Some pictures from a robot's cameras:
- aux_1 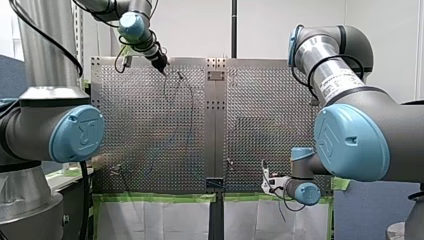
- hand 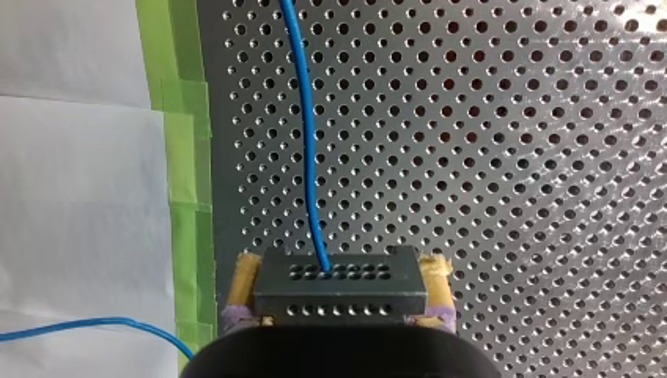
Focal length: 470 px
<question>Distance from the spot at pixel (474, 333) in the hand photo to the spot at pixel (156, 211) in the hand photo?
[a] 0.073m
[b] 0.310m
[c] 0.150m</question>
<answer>b</answer>
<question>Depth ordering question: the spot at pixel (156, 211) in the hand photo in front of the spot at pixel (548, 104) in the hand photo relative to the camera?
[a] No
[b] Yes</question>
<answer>a</answer>
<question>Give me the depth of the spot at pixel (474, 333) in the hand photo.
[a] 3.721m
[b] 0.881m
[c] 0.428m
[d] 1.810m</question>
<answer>c</answer>
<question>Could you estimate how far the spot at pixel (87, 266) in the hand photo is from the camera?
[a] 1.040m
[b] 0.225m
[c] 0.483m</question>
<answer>c</answer>
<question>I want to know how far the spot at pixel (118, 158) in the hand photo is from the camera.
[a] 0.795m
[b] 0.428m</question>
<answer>b</answer>
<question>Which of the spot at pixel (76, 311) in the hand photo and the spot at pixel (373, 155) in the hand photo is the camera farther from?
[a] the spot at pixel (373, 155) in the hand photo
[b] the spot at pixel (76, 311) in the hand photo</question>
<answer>b</answer>
